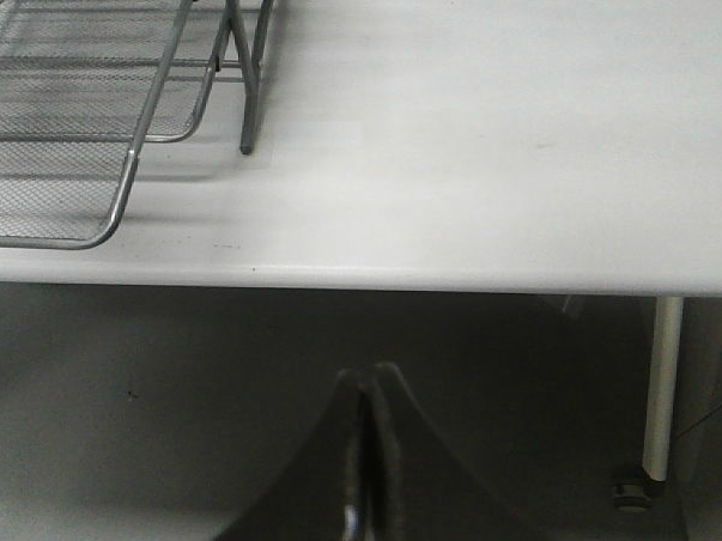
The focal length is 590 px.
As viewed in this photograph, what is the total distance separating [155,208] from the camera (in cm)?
46.6

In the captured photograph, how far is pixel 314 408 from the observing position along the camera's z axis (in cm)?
115.5

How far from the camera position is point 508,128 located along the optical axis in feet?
1.613

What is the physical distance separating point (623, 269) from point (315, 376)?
0.839 m

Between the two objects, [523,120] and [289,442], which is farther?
[289,442]

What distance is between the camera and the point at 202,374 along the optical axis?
1.206 m

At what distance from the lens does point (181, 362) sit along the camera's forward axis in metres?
1.222

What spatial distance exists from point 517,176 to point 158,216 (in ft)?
0.932

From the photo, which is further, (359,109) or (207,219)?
(359,109)

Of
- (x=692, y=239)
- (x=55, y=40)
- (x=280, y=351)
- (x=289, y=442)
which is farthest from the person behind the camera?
(x=280, y=351)

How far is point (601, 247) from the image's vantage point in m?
0.430

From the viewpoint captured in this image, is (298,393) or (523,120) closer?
(523,120)

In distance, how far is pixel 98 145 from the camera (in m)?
0.501

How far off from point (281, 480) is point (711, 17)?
641 mm

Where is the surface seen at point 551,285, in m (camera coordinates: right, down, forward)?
(0.135, 0.010, 0.418)

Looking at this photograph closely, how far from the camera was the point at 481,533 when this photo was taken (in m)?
0.063

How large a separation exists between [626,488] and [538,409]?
0.188m

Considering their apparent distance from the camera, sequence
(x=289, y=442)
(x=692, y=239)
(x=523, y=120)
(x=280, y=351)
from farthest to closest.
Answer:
1. (x=280, y=351)
2. (x=289, y=442)
3. (x=523, y=120)
4. (x=692, y=239)

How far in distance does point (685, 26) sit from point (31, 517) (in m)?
1.256

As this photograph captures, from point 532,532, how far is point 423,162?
0.432m

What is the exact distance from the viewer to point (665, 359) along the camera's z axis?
894 mm

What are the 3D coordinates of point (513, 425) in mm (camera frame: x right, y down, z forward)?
(282, 287, 1107)

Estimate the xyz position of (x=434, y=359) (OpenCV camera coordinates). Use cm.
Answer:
(14.4, 17.6, 117.0)
